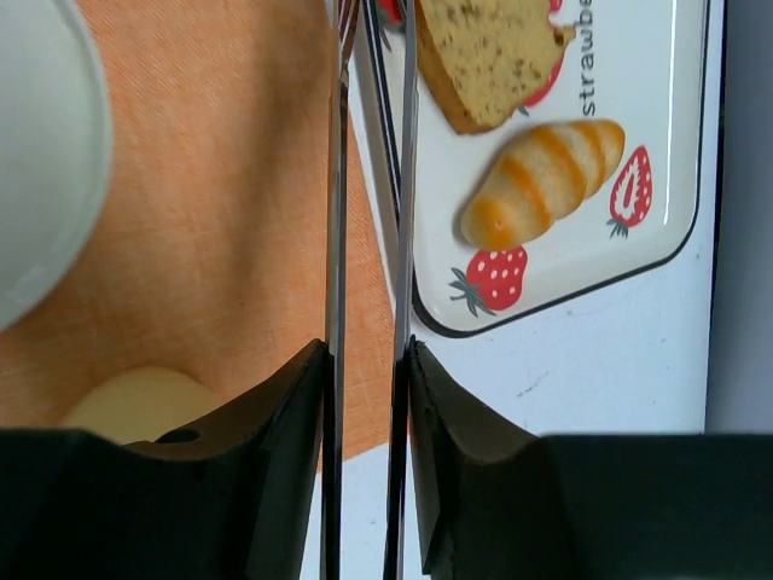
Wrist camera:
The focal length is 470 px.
If one sentence says the orange placemat at (197, 278) is not left of centre and another says the orange placemat at (197, 278) is not right of centre, which sentence is correct, the second or the first?
A) the first B) the second
B
Suppose you stand behind the camera facing the same way. Which shoulder, right or left, is the orange placemat at (197, 278) closer to?
A) left B) right
A
